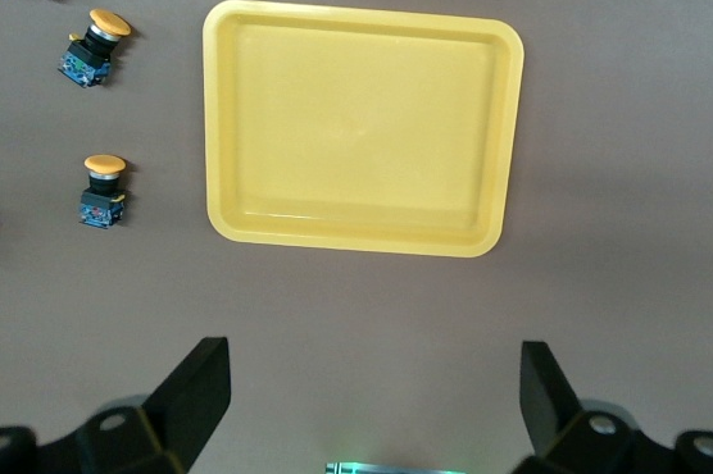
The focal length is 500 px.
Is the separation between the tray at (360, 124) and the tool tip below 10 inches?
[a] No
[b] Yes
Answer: [a] No
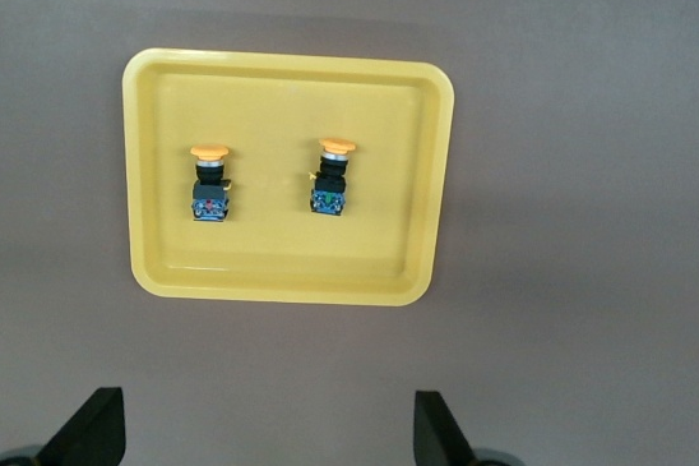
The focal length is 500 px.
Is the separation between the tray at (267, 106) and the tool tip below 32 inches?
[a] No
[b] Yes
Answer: [b] Yes
